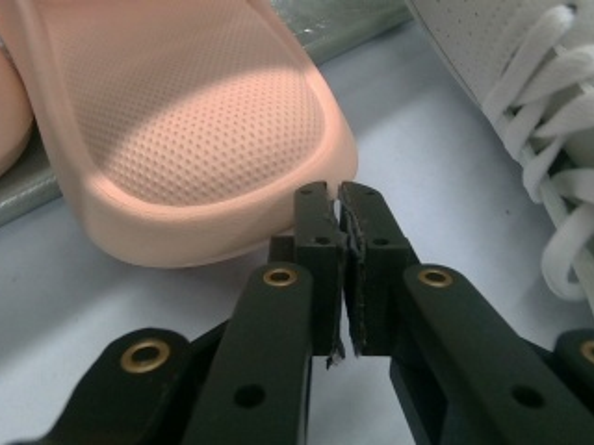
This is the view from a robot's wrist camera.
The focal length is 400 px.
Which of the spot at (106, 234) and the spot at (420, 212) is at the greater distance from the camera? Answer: the spot at (420, 212)
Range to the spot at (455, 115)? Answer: about 18.3 centimeters
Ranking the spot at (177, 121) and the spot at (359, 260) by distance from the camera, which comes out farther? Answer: the spot at (177, 121)
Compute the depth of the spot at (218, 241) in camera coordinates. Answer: about 9.8 centimeters
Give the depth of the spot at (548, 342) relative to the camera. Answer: about 13.1 centimeters
